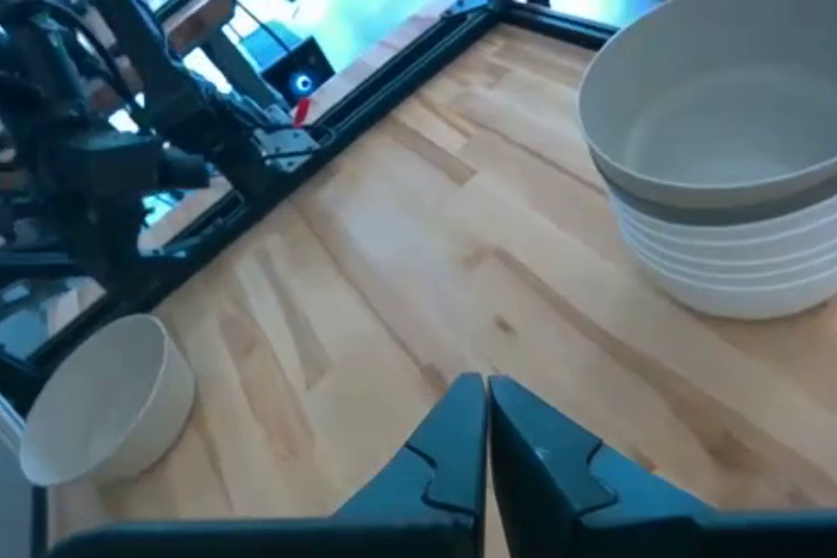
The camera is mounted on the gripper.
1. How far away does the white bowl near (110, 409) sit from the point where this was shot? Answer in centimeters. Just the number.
57
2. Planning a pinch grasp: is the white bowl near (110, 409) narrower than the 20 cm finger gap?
yes
